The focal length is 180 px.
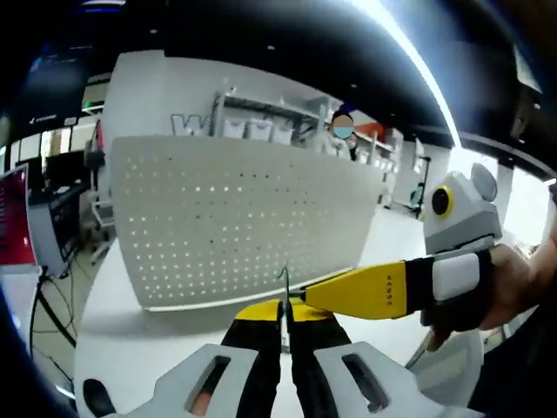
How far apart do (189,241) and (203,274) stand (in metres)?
0.085

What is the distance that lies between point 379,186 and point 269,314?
1.951ft

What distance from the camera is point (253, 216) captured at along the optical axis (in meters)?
0.368

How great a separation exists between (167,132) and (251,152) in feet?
8.298

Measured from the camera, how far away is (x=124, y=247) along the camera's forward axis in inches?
9.82

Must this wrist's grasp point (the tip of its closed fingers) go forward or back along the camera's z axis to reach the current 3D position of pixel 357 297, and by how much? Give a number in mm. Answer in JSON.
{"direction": "back", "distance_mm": 51}

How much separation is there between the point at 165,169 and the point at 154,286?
0.243 meters

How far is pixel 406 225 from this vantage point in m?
1.330

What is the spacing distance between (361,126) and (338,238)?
3876 mm

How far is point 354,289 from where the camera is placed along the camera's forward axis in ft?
0.245

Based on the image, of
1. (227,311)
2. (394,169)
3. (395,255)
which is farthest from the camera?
(394,169)

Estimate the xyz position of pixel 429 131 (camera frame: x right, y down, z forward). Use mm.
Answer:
(4014, -2197, 3454)

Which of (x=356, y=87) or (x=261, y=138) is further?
(x=356, y=87)

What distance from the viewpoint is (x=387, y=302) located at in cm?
6.7

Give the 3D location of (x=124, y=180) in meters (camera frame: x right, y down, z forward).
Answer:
(-0.262, -0.054, 0.222)

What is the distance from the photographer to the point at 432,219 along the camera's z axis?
0.124 meters

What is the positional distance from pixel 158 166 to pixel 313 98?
11.744 ft

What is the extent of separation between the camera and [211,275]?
364 millimetres

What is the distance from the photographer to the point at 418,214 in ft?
5.750

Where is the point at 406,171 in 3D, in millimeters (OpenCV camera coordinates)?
(3457, -1153, 4170)

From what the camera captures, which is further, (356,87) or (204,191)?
(356,87)

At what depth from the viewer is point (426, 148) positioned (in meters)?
3.832

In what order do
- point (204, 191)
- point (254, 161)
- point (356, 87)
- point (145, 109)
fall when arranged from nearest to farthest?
point (204, 191) → point (254, 161) → point (145, 109) → point (356, 87)

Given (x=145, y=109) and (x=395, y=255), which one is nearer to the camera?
(x=395, y=255)

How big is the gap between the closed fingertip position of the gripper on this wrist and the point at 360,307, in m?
0.066

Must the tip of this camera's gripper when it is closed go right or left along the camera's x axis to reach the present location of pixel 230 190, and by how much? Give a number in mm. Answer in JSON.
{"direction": "left", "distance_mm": 91}

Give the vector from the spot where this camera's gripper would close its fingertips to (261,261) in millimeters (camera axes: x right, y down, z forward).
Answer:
(-43, 62, 291)
